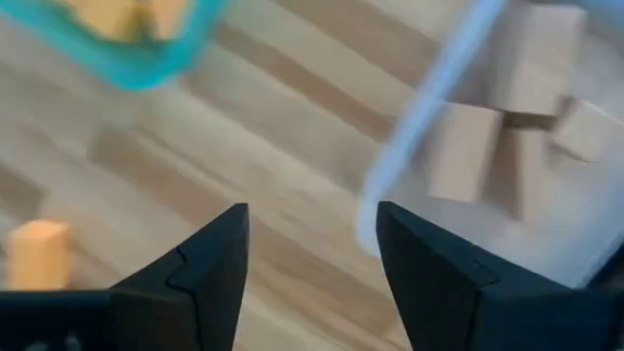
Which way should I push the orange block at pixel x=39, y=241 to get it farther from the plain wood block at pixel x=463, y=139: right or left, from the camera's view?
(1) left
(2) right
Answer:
1
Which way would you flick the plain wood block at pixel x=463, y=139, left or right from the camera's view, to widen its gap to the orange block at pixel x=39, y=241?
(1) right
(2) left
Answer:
1
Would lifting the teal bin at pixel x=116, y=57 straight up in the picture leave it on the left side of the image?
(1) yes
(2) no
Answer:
1
